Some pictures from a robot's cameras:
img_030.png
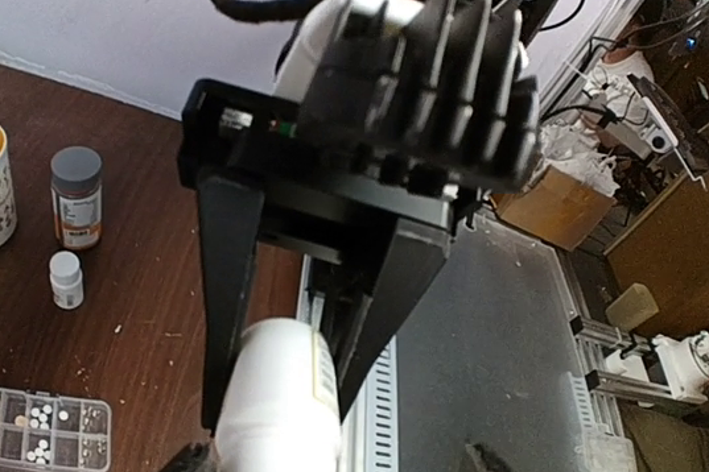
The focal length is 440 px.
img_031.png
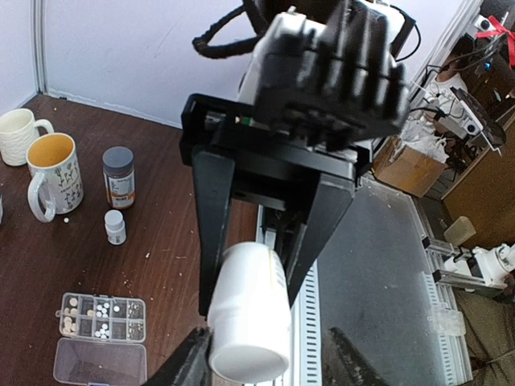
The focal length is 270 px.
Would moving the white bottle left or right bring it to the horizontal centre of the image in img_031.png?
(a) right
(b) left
a
